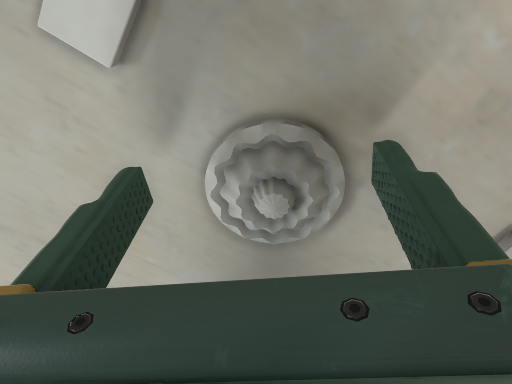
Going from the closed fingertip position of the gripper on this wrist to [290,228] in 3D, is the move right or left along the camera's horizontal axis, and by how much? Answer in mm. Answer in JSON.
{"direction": "right", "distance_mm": 20}

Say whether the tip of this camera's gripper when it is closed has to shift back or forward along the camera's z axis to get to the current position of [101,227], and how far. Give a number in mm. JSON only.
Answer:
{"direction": "back", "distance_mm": 35}

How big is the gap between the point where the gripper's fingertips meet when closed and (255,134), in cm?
3.0

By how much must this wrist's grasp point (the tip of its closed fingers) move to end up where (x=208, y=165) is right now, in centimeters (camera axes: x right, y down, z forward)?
(-2.6, -0.6, 3.4)

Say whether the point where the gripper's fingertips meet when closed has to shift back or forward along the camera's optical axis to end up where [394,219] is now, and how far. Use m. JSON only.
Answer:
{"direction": "back", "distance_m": 0.033}

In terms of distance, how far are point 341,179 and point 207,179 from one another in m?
0.07

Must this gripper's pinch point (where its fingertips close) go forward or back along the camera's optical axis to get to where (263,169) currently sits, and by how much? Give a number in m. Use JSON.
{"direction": "forward", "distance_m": 0.022}

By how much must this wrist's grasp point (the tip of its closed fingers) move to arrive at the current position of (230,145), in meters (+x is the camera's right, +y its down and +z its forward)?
(-0.013, -0.016, 0.025)

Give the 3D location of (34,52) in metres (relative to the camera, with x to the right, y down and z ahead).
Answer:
(-0.110, -0.069, 0.167)

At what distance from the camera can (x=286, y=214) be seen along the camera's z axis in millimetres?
193

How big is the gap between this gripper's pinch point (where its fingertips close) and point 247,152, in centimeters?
2.9

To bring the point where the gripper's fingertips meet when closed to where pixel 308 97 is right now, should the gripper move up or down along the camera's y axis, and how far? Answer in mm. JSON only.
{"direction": "up", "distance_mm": 40}

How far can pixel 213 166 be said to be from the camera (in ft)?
0.60

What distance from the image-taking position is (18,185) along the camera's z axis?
0.21m

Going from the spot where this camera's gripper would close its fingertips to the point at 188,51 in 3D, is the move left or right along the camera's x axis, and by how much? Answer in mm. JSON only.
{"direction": "left", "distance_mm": 32}

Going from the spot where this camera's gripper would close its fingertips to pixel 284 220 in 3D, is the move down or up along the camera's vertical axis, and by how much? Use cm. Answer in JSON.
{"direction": "down", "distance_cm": 2.5}

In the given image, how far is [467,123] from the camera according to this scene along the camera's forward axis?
175mm

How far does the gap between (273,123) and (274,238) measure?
0.07 m

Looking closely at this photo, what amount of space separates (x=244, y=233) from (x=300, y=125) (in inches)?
2.92

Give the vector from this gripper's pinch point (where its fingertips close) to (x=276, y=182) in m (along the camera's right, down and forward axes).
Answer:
(0.011, 0.003, 0.027)
